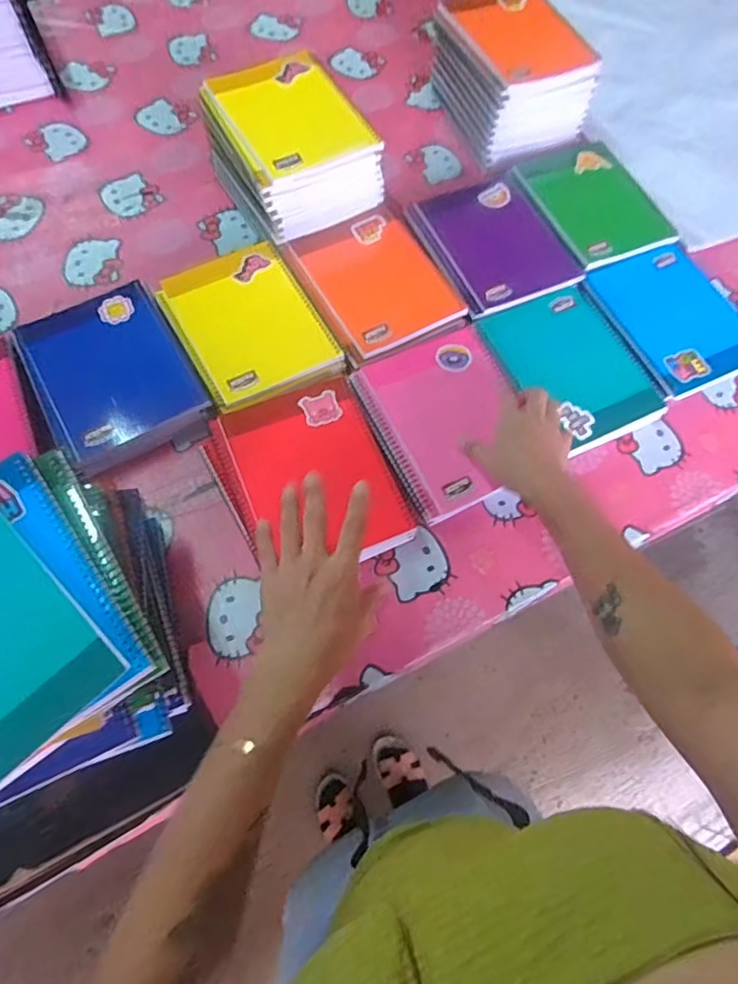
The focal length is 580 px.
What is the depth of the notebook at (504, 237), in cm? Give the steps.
Opposite edges: (406, 210), (582, 276)
True size: about 24.4 cm
Size in the image = sqrt((582 - 406)^2 + (276 - 210)^2) = 188 px
Depth = focal length * true size / size in the image = 580 * 24.4 / 188 = 75.3 cm
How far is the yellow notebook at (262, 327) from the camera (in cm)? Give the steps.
Opposite edges: (212, 260), (286, 389)
True size: about 17.3 cm
Size in the image = sqrt((286 - 212)^2 + (389 - 260)^2) = 149 px
Depth = focal length * true size / size in the image = 580 * 17.3 / 149 = 67.3 cm
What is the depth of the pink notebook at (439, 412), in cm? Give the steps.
Opposite edges: (410, 345), (485, 498)
True size: about 18.8 cm
Size in the image = sqrt((485 - 410)^2 + (498 - 345)^2) = 170 px
Depth = focal length * true size / size in the image = 580 * 18.8 / 170 = 64.1 cm
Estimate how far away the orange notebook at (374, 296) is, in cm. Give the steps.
Opposite edges: (339, 226), (415, 339)
True size: about 16.8 cm
Size in the image = sqrt((415 - 339)^2 + (339 - 226)^2) = 136 px
Depth = focal length * true size / size in the image = 580 * 16.8 / 136 = 71.6 cm
